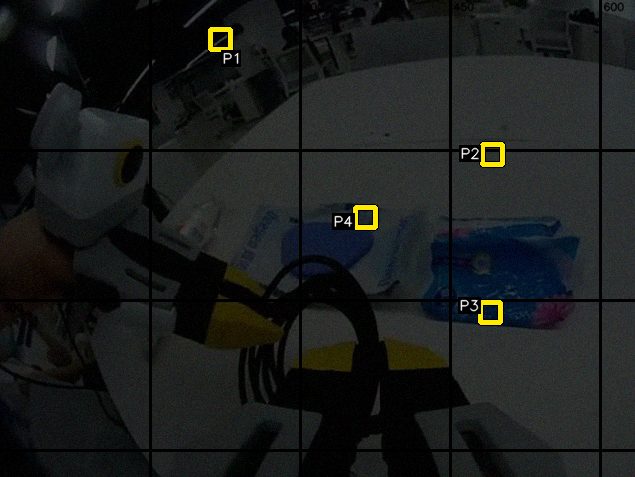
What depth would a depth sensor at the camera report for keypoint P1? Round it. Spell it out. one hundred fifty-eight inches
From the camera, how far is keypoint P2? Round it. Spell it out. eleven inches
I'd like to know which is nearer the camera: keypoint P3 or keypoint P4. keypoint P3
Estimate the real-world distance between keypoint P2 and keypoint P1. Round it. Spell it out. two hundred thirty inches
